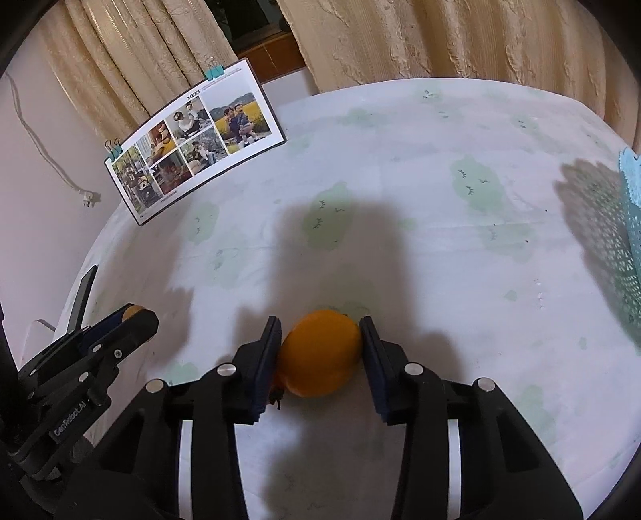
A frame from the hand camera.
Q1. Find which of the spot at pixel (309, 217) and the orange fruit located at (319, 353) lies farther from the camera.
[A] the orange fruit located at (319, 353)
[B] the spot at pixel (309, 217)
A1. [B] the spot at pixel (309, 217)

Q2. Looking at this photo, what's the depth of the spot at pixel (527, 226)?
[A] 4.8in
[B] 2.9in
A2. [A] 4.8in

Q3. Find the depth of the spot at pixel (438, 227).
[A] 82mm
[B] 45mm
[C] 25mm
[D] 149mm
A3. [D] 149mm

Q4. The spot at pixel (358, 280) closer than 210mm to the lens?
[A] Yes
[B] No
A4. [A] Yes

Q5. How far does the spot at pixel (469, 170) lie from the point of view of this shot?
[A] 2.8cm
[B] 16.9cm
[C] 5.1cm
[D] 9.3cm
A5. [B] 16.9cm

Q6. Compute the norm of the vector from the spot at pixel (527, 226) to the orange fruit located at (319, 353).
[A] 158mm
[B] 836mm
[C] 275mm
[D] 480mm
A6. [A] 158mm

